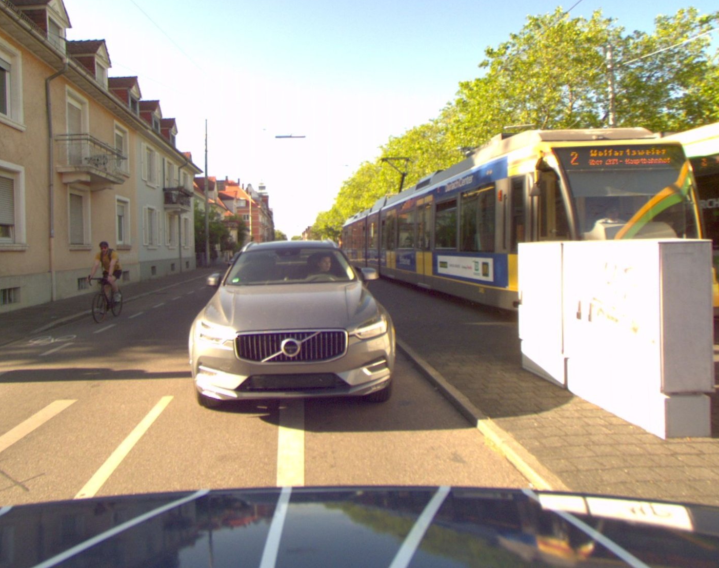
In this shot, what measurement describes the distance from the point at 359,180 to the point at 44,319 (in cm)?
6931

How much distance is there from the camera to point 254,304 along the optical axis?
4.82m

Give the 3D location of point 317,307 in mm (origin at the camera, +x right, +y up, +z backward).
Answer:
(-452, -227, -4658)

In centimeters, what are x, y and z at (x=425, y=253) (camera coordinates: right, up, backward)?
(165, 85, -1289)

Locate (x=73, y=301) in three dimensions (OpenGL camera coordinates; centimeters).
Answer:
(-911, -60, -1363)

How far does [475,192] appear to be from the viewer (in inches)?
372

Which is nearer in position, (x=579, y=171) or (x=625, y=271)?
(x=625, y=271)

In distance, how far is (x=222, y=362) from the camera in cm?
381

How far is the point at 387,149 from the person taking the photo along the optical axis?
6101cm

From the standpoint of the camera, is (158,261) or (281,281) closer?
(281,281)

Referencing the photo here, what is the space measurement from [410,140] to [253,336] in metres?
48.6

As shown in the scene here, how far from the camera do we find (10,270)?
35.3ft

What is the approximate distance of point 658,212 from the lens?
8.28m

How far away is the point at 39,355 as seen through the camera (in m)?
7.29

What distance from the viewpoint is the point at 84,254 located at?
14995 millimetres

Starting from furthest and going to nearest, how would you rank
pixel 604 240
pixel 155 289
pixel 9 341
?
1. pixel 155 289
2. pixel 9 341
3. pixel 604 240

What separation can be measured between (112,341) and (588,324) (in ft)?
26.1

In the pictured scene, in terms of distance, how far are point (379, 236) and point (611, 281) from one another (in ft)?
52.3

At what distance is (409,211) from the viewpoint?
47.8ft

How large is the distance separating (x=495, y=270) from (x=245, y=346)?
609cm

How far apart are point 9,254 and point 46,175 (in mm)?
3072

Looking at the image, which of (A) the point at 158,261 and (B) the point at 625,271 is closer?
(B) the point at 625,271

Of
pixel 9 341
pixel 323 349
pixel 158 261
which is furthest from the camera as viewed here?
pixel 158 261
